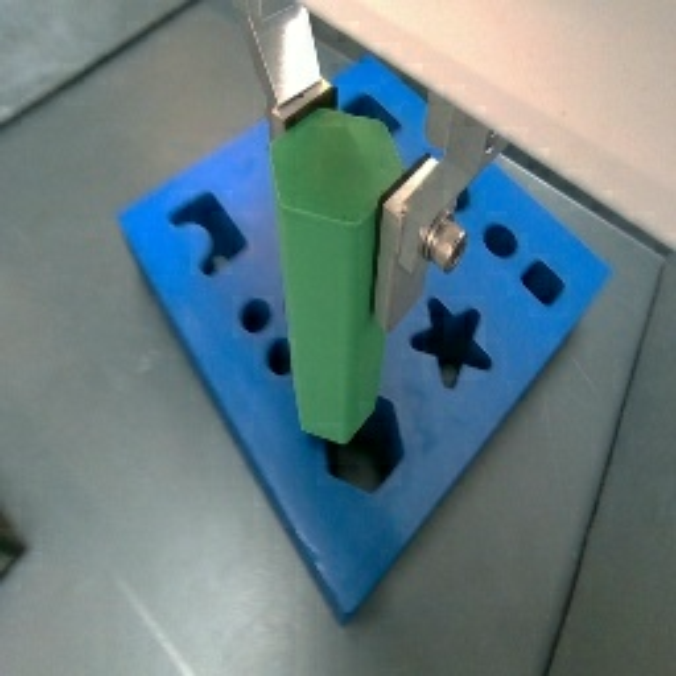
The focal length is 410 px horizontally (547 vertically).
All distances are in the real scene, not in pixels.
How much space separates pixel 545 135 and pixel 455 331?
196 mm

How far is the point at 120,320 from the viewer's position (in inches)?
11.52

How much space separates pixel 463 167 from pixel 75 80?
0.444 m

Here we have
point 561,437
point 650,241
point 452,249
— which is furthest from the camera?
point 650,241

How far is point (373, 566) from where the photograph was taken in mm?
186

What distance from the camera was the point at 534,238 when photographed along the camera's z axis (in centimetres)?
27.1

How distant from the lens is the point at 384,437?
0.791 ft

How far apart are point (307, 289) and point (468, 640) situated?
181 mm

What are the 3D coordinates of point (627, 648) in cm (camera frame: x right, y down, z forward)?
(14.0, 11.0, 19.4)

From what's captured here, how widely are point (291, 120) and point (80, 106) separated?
0.365 metres

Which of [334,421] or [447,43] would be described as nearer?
[447,43]

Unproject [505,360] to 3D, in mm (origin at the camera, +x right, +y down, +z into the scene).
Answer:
(99, 10, 232)

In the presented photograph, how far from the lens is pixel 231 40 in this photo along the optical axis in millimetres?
438

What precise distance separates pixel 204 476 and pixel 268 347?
0.246 feet

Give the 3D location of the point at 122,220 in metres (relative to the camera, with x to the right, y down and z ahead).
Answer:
(-0.134, -0.057, 0.265)

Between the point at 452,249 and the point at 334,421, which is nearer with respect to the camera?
the point at 452,249

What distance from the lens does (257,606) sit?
0.222m

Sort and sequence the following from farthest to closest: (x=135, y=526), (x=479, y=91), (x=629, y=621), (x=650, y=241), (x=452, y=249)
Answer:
1. (x=650, y=241)
2. (x=135, y=526)
3. (x=629, y=621)
4. (x=452, y=249)
5. (x=479, y=91)

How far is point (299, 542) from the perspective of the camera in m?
0.195

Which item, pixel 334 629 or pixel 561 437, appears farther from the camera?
pixel 561 437

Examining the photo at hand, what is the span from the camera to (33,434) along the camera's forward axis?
0.256 metres

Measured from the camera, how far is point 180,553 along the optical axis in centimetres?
23.1

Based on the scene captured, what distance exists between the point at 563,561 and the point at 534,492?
3.1cm
